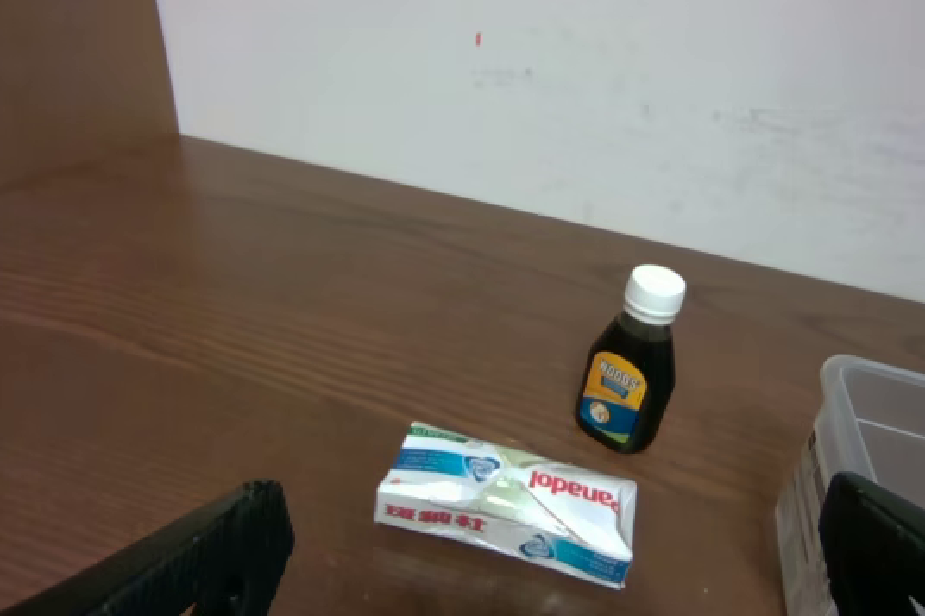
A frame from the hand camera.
Should the gripper move right or left so that it ends up closer to the small dark bottle located at 629,382?
(1) left
(2) right
Answer: 2
Which way — left or right — should the gripper slide to line up with the white cap located at 651,297?
(1) left
(2) right
Answer: 2
